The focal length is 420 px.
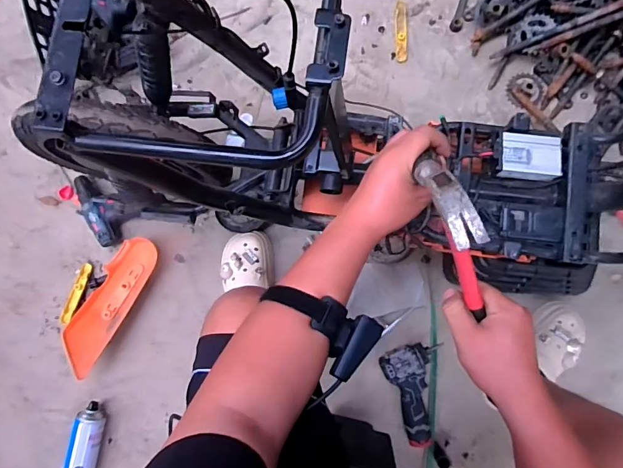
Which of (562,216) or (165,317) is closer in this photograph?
(562,216)

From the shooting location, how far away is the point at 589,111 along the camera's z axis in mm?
1002

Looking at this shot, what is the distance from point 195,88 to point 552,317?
984 millimetres

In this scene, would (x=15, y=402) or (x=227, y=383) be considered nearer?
(x=227, y=383)

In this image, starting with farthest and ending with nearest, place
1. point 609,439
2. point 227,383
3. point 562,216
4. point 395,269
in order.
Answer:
point 395,269 → point 562,216 → point 609,439 → point 227,383

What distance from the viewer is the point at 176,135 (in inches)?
26.67

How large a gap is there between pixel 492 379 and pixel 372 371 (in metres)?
0.629

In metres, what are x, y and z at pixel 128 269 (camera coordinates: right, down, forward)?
(-0.440, 0.085, 0.984)

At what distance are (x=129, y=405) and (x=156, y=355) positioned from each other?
0.133m

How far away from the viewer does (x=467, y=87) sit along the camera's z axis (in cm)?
102.1

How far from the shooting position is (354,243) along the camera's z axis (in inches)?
16.84

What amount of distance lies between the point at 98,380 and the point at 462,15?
123.1 centimetres

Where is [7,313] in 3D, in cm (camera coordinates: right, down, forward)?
(-72.5, 19.0, 96.5)

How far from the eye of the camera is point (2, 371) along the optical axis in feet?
3.166

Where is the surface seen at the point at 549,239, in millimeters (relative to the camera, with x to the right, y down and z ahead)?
(383, 9, 683)

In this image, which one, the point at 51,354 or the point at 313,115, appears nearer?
the point at 313,115

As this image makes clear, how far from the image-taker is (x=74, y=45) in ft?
1.278

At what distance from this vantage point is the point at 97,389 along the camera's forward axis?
0.957 metres

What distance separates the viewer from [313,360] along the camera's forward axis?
39.3cm

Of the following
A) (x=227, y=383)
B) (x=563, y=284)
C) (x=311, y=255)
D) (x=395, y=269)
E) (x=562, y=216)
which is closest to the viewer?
(x=227, y=383)

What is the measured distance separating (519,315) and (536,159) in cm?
40.3

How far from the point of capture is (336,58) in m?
0.364

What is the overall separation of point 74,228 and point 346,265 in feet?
2.693
